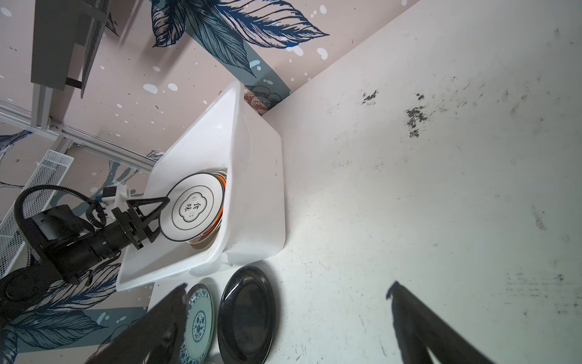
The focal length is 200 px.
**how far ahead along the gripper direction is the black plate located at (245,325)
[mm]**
~150 mm

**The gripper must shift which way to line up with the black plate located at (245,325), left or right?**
Left

